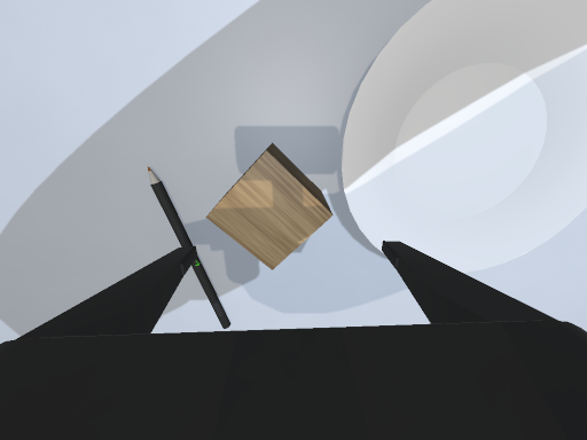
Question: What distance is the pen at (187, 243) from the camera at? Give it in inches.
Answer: roughly 7.0 inches

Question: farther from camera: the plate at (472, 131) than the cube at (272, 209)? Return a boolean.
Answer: true

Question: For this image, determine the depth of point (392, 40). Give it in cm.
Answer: roughly 12.5 centimetres

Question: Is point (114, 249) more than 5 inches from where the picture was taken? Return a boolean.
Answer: true

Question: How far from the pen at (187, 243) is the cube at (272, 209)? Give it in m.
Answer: roughly 0.087 metres

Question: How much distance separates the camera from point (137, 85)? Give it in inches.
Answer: roughly 5.7 inches

